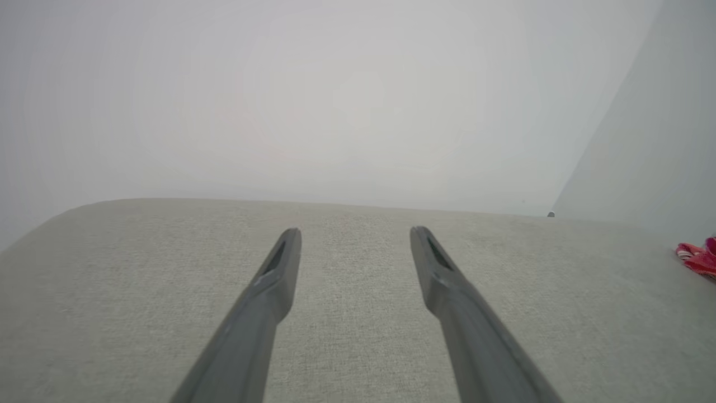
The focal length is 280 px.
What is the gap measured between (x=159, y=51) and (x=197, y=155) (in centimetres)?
17.1

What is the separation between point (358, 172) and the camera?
57.8 centimetres

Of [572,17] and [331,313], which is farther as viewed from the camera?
[572,17]

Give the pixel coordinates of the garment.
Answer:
[696, 257]

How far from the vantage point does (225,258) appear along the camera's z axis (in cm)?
29.0

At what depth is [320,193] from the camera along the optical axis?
581 millimetres

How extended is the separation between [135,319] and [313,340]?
14.8 cm

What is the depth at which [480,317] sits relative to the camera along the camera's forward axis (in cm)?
6.5

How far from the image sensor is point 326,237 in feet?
1.12

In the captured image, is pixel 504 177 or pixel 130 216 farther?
pixel 504 177

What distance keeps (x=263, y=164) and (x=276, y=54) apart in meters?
0.20

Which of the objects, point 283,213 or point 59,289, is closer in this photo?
point 59,289

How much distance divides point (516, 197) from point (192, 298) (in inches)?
28.90

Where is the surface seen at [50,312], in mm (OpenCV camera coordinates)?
(-258, 103, 217)

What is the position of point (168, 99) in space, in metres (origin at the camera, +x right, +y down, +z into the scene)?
(-0.308, -0.151, 0.447)

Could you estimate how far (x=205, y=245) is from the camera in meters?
0.31

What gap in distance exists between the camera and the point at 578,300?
0.29 m

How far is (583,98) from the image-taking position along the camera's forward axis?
1.967ft
